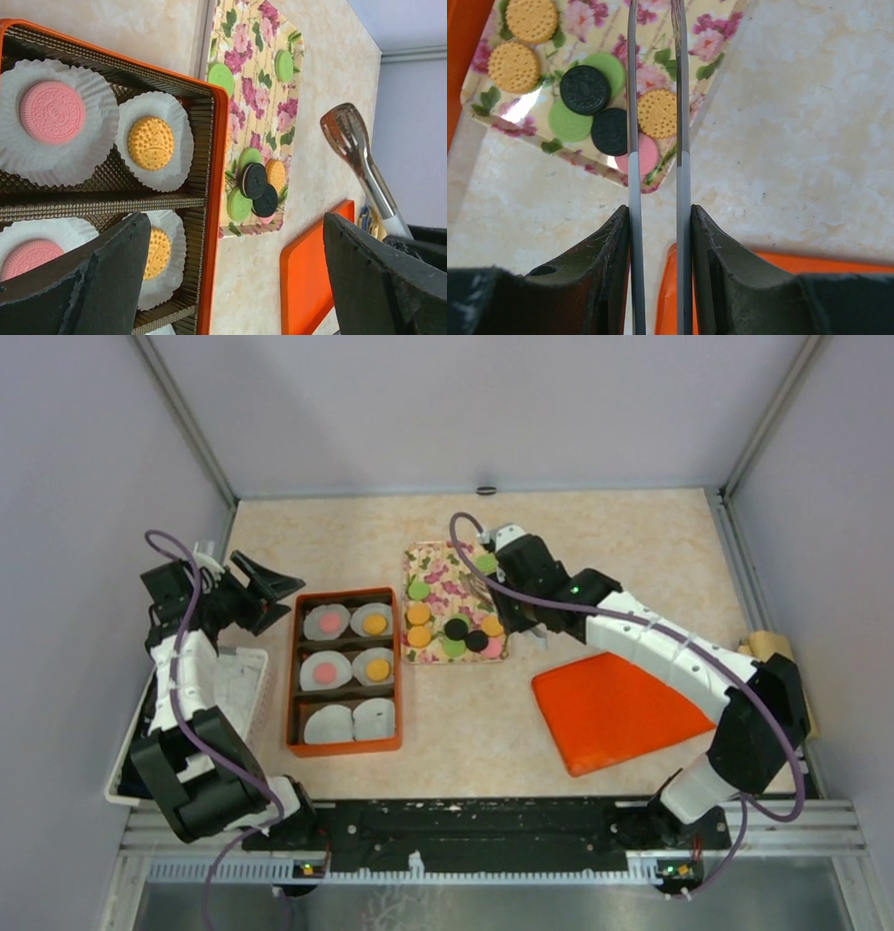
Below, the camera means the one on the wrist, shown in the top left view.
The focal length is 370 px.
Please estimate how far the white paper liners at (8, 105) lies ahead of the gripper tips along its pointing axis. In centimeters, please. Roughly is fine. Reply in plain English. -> The forward distance from the fingertips along the tool axis to the white paper liners at (8, 105) is 10 centimeters.
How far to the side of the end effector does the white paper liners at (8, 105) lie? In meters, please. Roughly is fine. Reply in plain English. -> In the left-right direction, the white paper liners at (8, 105) is displaced from the claw by 0.15 meters left.
